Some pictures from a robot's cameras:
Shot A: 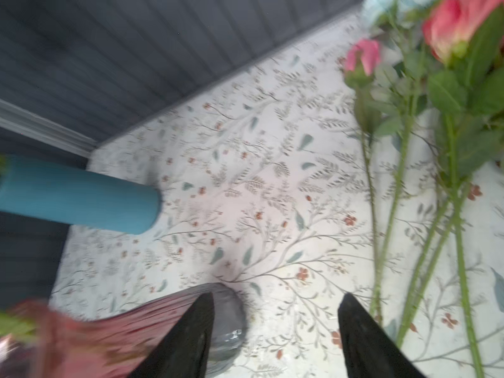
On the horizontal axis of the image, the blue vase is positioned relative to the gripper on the left.
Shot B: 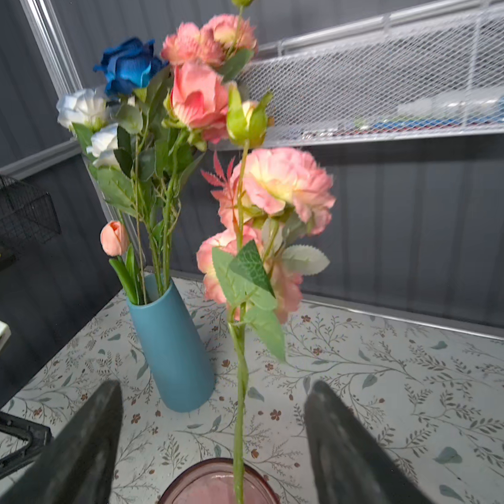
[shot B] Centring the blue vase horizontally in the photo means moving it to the right.
